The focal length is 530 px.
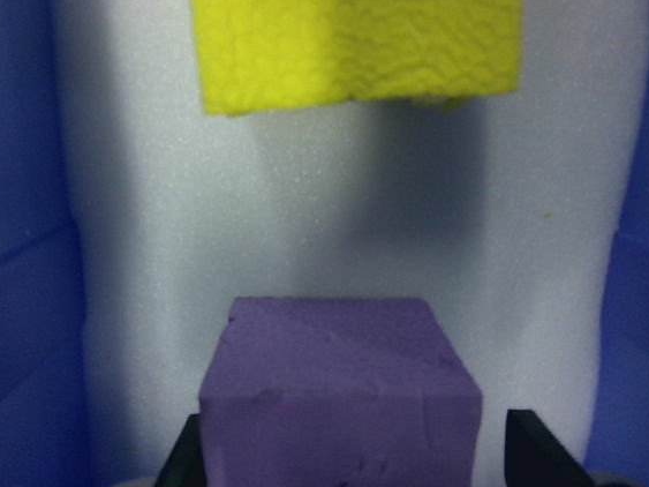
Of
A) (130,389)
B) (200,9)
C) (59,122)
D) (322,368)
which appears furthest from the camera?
(130,389)

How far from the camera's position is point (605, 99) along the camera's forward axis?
164 mm

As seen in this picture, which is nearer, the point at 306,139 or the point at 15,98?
the point at 15,98

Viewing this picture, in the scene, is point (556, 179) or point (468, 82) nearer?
point (468, 82)

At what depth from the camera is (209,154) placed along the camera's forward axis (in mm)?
164

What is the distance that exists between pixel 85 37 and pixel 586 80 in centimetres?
15.0

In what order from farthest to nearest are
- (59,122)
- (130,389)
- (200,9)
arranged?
(130,389) → (59,122) → (200,9)

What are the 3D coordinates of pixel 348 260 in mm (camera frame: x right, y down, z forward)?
(8, 5, 175)

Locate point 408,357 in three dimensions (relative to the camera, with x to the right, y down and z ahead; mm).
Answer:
(22, 29, 138)

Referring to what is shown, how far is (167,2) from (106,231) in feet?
0.235

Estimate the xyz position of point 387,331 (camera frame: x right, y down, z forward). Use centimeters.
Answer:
(1.8, 2.5, 15.4)

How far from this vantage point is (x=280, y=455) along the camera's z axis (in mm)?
120

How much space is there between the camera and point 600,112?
0.540ft

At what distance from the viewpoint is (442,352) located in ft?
0.463

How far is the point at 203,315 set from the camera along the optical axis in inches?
6.97

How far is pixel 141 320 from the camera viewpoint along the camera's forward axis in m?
0.176

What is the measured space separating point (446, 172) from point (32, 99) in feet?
0.402

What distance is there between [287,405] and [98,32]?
119 mm

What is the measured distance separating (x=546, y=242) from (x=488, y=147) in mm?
38

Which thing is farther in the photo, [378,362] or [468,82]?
[378,362]

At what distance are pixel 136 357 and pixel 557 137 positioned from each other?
0.154 m

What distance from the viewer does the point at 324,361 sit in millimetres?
132

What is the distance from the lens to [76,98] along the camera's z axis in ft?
0.520
